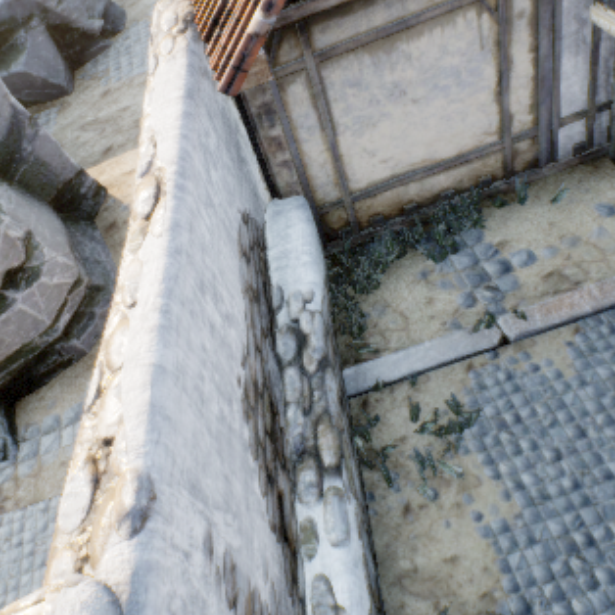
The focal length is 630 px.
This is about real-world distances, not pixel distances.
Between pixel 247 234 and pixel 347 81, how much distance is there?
1.72 m

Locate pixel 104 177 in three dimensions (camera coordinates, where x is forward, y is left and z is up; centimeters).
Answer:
(938, 322, 207)

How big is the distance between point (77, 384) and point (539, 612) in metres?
4.80

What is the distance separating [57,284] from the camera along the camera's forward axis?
6.64 metres

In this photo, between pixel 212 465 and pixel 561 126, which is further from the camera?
pixel 561 126

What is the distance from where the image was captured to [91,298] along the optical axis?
7.35 metres

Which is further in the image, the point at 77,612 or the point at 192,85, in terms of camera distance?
the point at 192,85

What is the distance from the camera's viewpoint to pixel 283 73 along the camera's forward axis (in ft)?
17.9

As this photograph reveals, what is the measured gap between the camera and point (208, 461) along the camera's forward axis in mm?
3370

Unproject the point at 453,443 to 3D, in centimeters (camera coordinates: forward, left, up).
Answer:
(572, -118, -109)

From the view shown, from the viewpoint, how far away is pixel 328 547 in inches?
177

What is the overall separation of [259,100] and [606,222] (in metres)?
3.75

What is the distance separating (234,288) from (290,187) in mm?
2148

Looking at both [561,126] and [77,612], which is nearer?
[77,612]

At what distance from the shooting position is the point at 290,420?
5150 millimetres

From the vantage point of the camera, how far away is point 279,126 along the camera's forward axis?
5887 millimetres

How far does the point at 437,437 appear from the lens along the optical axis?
5778 millimetres

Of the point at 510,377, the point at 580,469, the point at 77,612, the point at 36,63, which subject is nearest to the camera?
the point at 77,612

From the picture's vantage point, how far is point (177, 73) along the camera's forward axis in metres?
4.82

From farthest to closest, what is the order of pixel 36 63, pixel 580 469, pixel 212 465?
pixel 36 63
pixel 580 469
pixel 212 465

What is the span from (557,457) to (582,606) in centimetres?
104

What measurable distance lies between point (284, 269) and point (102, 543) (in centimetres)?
379

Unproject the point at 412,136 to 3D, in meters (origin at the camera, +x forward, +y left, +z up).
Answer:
(6.41, -1.05, 1.79)
